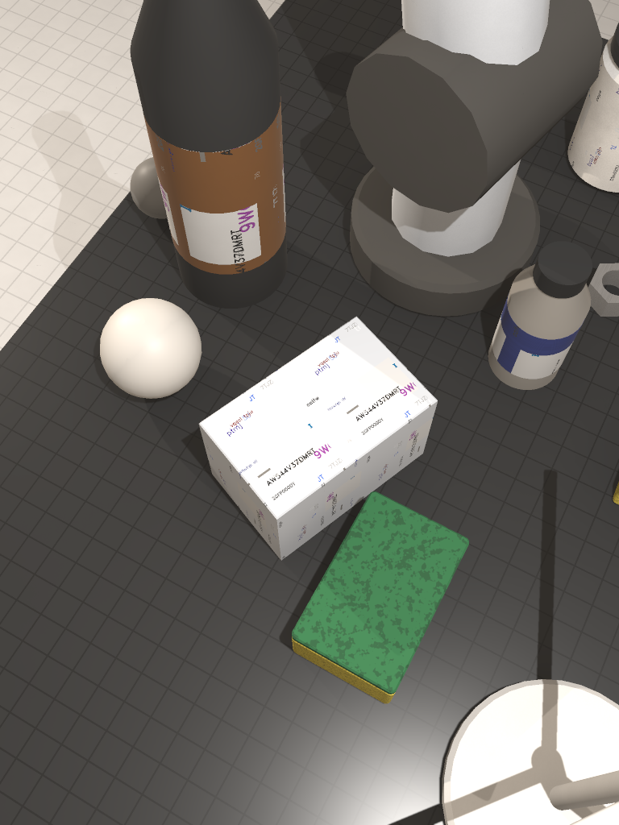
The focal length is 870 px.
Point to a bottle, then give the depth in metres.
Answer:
(542, 317), 0.498 metres

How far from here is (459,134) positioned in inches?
17.61

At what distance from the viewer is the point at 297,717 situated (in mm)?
477

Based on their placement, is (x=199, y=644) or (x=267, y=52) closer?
(x=267, y=52)

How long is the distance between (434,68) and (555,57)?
0.246 ft

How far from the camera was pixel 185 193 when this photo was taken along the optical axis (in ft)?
1.631

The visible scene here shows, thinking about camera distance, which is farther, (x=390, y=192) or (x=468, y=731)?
(x=390, y=192)

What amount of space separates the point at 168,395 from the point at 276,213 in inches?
5.36

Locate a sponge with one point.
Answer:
[379, 596]

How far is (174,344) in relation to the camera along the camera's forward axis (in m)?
0.520

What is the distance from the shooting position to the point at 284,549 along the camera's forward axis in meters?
0.504

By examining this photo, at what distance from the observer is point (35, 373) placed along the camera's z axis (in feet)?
1.884

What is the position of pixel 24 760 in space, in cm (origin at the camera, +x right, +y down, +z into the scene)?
(-15.3, 18.7, 46.8)

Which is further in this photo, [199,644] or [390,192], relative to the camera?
[390,192]

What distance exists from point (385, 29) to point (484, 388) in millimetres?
340

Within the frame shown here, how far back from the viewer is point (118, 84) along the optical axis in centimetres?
168.9

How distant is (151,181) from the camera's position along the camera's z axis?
595 mm

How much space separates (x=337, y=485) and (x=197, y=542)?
101 mm

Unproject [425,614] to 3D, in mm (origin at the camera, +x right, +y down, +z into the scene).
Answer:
(61, 107, 462)
